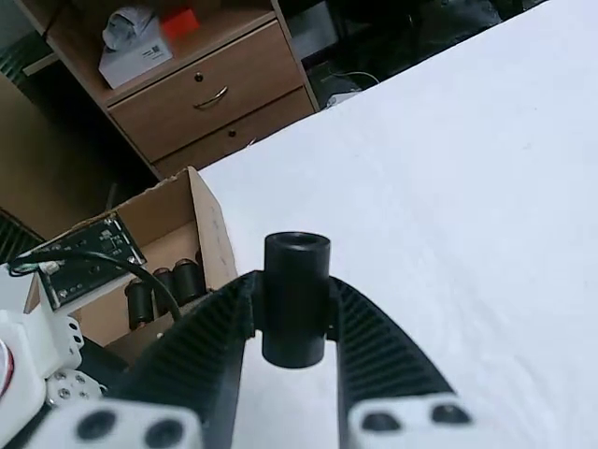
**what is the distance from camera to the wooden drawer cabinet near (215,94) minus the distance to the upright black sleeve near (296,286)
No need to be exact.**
around 0.82 metres

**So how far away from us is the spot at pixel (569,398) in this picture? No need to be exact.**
around 0.19 metres

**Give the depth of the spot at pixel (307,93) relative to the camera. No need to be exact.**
around 0.99 metres

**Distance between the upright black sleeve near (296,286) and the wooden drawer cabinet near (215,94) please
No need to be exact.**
around 0.89 metres

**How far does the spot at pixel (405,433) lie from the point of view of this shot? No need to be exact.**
around 0.07 metres

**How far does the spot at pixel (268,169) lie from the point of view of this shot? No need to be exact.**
around 0.38 metres

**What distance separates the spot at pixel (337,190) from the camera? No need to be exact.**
around 0.33 metres

